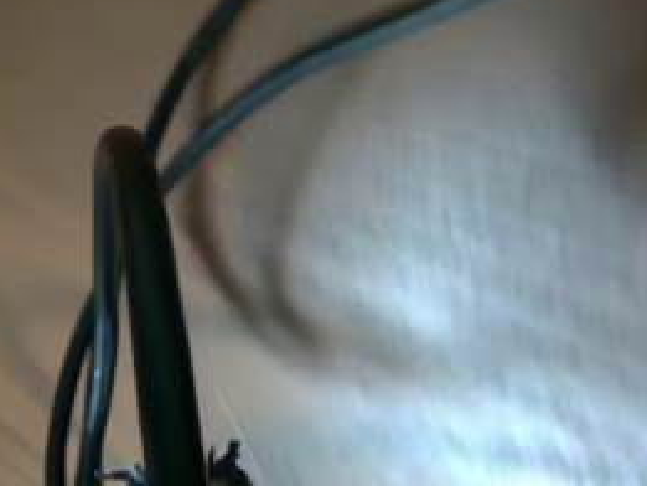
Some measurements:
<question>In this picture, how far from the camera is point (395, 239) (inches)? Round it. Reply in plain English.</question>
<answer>The range from the camera to point (395, 239) is 7 in.</answer>
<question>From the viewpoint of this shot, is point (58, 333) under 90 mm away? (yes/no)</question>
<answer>No</answer>
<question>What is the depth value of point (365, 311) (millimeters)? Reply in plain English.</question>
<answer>The distance from the camera to point (365, 311) is 175 mm.</answer>
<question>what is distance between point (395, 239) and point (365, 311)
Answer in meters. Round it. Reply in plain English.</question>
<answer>The actual distance between point (395, 239) and point (365, 311) is close to 0.02 m.</answer>
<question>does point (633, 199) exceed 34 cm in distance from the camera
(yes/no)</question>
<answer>No</answer>
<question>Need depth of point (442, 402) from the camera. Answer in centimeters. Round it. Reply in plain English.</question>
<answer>In this image, the depth of point (442, 402) is roughly 17 cm.</answer>
